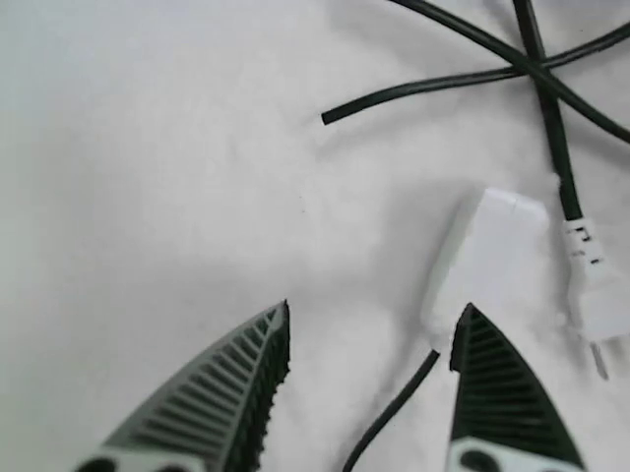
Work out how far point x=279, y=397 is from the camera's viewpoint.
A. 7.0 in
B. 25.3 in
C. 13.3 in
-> A
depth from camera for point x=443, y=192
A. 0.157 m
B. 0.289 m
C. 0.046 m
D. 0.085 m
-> A
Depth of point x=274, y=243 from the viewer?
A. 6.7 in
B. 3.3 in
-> A
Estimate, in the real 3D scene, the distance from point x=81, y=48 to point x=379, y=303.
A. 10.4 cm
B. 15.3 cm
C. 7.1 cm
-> B
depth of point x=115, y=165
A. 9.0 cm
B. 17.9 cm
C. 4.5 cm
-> B
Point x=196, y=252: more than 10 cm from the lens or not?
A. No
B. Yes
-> B
